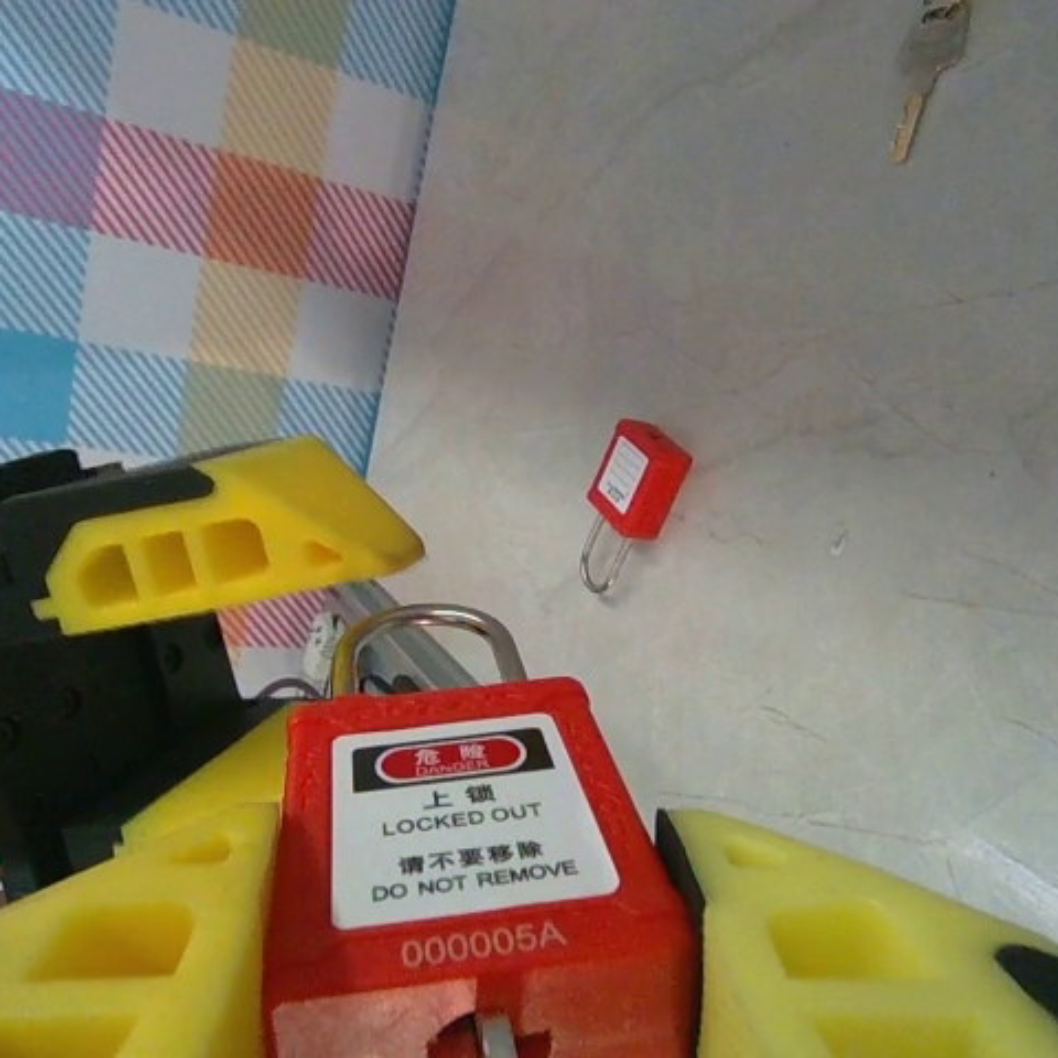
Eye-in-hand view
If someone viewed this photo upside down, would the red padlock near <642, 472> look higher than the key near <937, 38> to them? yes
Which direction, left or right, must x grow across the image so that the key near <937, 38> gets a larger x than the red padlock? right
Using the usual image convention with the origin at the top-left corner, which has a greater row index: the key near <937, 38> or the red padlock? the red padlock
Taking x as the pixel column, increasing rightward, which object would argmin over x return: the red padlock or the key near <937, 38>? the red padlock
